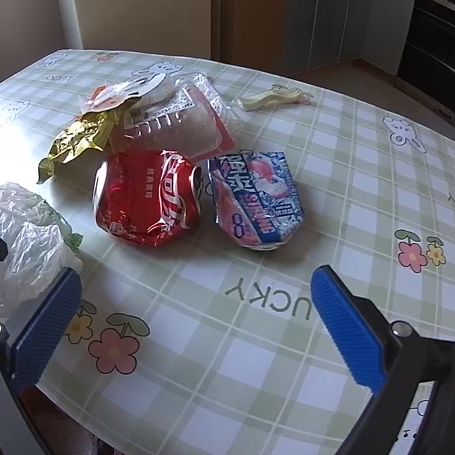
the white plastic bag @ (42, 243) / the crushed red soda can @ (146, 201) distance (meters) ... 0.107
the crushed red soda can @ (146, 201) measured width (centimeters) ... 9.1
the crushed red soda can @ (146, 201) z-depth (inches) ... 10.5
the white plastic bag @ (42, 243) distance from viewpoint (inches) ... 7.4
